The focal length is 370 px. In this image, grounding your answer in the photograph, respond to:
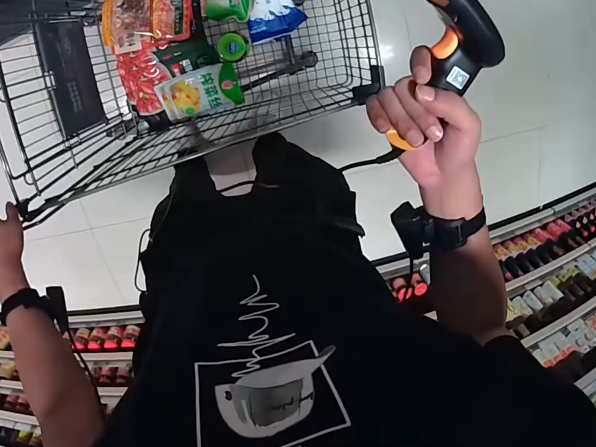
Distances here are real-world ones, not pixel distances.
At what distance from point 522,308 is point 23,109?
6.050 feet

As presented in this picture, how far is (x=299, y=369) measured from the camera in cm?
26.9

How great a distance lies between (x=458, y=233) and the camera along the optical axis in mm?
383

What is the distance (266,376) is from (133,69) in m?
0.843

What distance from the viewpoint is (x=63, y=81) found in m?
0.602

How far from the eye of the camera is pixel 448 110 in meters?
0.288

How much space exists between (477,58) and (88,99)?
2.510 ft

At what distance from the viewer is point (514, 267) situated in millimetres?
1604

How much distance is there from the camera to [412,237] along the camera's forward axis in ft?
1.366

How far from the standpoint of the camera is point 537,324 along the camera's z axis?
4.365 feet

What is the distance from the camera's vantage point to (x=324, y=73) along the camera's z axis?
89.5cm

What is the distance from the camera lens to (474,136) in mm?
310

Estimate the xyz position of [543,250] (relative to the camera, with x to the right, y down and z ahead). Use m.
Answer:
(1.343, 0.188, 1.643)

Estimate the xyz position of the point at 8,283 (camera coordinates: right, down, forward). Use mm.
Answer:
(-428, 108, 418)

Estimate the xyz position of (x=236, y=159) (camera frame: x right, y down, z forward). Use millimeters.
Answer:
(-237, -249, 1385)
